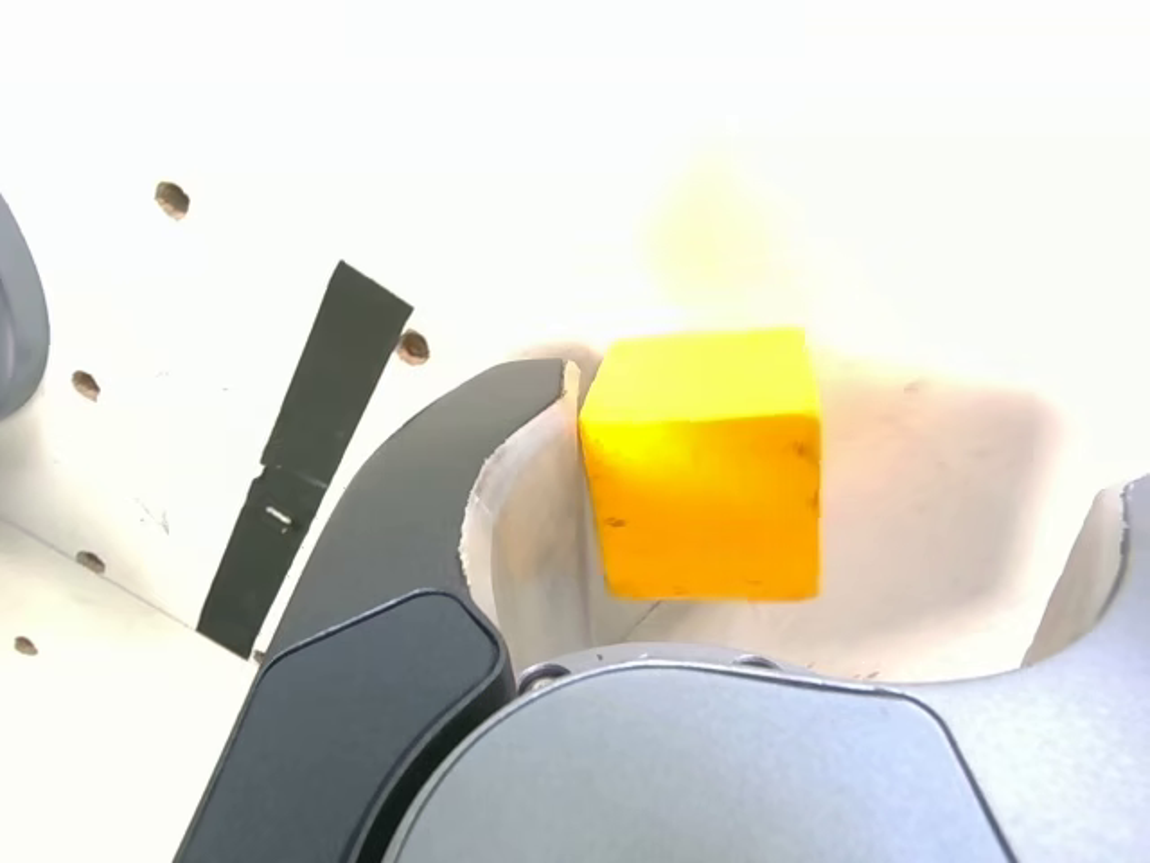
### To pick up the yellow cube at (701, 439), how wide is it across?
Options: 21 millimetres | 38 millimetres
38 millimetres

